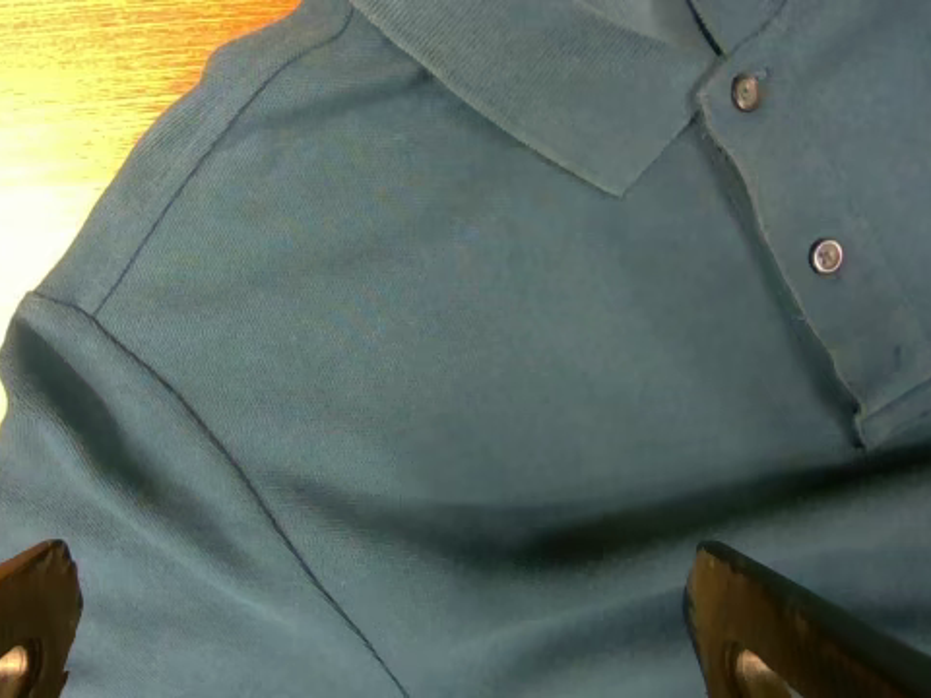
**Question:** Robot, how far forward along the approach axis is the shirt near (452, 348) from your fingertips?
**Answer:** 5 in

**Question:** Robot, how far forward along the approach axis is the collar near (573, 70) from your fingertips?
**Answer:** 5 in

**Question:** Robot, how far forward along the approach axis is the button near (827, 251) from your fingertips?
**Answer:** 4 in

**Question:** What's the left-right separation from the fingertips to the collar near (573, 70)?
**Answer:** right by 2 in

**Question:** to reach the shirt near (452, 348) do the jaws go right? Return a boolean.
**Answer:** true

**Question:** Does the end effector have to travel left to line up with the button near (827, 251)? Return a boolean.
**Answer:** false

